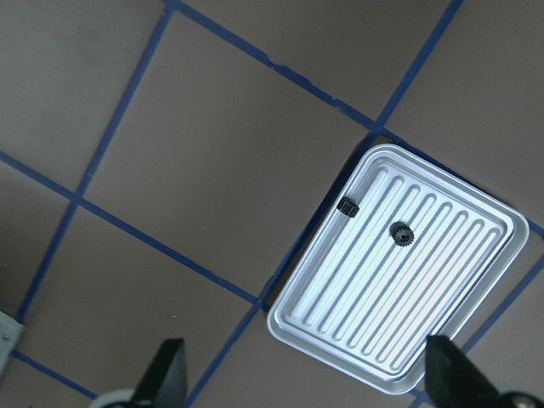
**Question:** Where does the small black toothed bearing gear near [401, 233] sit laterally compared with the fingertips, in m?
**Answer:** right 0.123

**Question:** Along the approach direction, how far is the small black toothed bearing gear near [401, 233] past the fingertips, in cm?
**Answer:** 26.1

